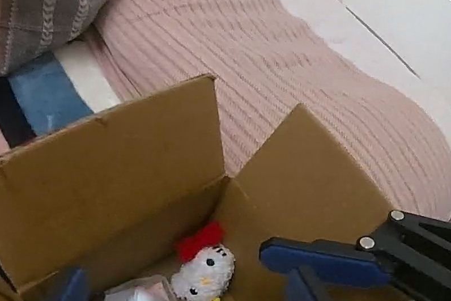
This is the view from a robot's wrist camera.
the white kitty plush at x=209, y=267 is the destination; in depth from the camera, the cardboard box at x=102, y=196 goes farther
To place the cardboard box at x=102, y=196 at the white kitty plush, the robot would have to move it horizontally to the right in the image.
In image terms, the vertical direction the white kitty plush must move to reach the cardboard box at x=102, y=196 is up.
